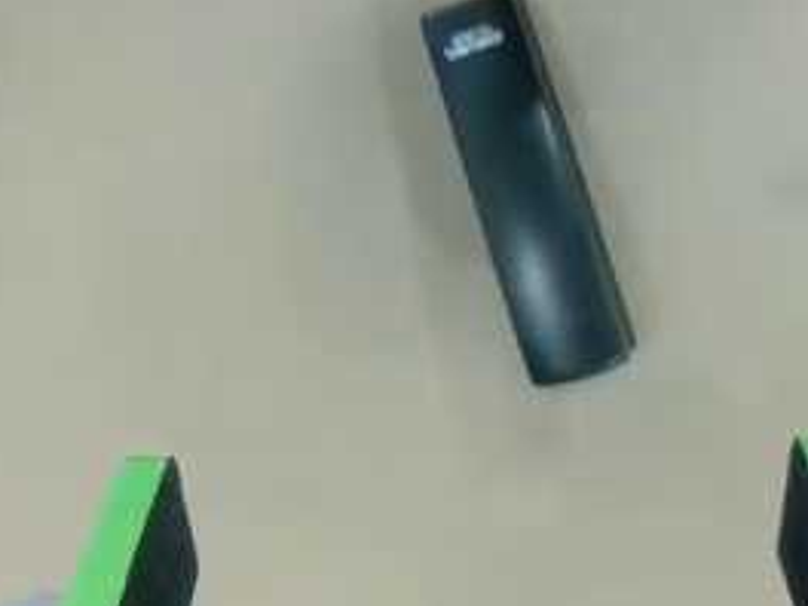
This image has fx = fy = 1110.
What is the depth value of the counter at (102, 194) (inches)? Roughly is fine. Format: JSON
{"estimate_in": 14}
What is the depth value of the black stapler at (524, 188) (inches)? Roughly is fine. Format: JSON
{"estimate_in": 12}
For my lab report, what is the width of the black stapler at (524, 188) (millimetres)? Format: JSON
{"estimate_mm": 31}
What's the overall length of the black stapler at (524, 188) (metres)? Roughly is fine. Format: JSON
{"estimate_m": 0.11}
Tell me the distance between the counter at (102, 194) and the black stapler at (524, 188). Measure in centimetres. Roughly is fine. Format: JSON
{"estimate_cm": 15}
